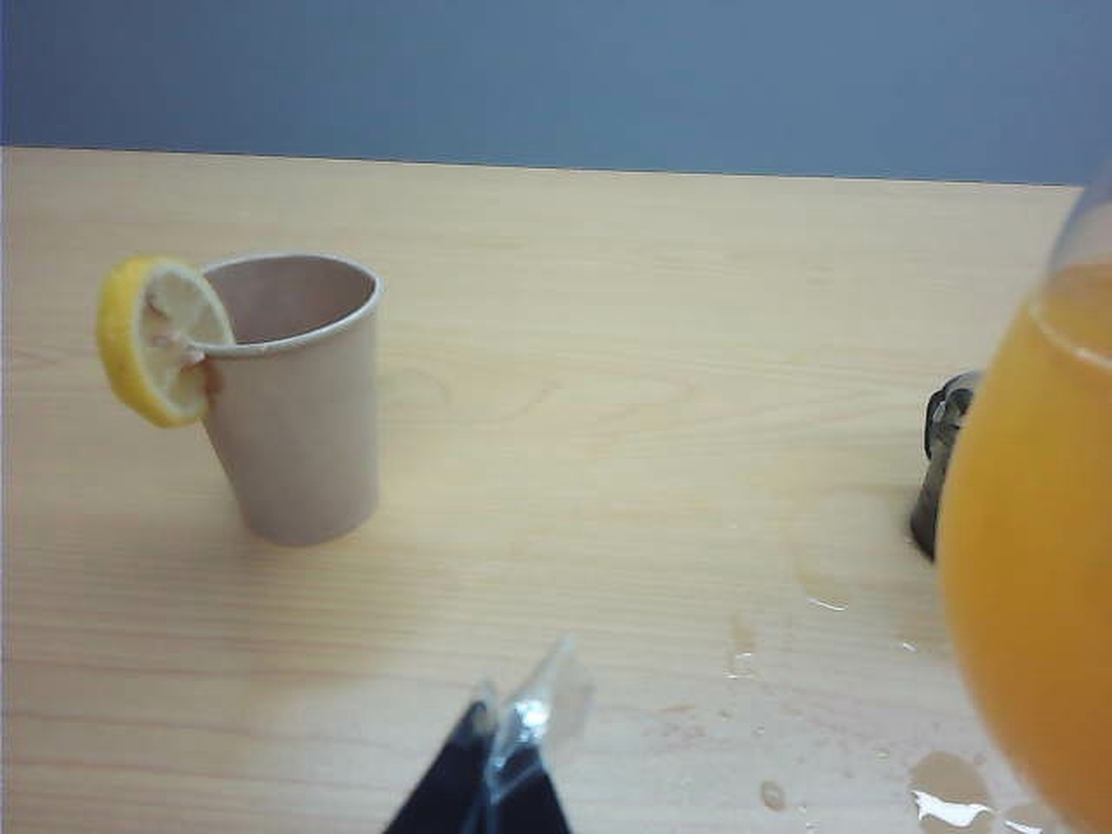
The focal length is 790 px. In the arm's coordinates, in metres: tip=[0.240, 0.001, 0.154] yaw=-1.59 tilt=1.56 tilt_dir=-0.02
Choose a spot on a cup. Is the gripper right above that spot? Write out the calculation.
Cup: at (291, 416)
Where the gripper would land: below the picture
Error right in the picture ≈ -0.088 m
Error up in the picture ≈ 0.170 m
Picture right, in the arm's axes = (cos(yaw), sin(yaw)) = (cos(-1.59), sin(-1.59)) = (-0.019, -1.000)
Picture up, in the arm's axes = (-sin(yaw), cos(yaw)) = (1.000, -0.019)
Move = error right × picture right + error up × picture up = -0.088 × (-0.019, -1.000) + 0.170 × (1.000, -0.019) = (0.172, 0.085) m
Goal = tip + move = (0.240, 0.001) + (0.172, 0.085) = (0.412, 0.086) m
Distance to move = √(0.172² + 0.085²) = 0.192 m
Lined up (within 0.02 m)? 0.192 ≥ 0.02, so no
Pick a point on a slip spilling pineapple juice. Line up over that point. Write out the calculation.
Slip spilling pineapple juice: at (1010, 537)
Where the gripper would land: below the picture
Error right in the picture ≈ 0.065 m
Error up in the picture ≈ 0.016 m
Picture right, in the arm's axes = (cos(yaw), sin(yaw)) = (cos(-1.59), sin(-1.59)) = (-0.019, -1.000)
Picture up, in the arm's axes = (-sin(yaw), cos(yaw)) = (1.000, -0.019)
Move = error right × picture right + error up × picture up = 0.065 × (-0.019, -1.000) + 0.016 × (1.000, -0.019) = (0.015, -0.065) m
Goal = tip + move = (0.240, 0.001) + (0.015, -0.065) = (0.255, -0.064) m
Distance to move = √(0.015² + (-0.065)²) = 0.067 m
Lined up before moving (within 0.02 m)? 0.067 ≥ 0.02, so no
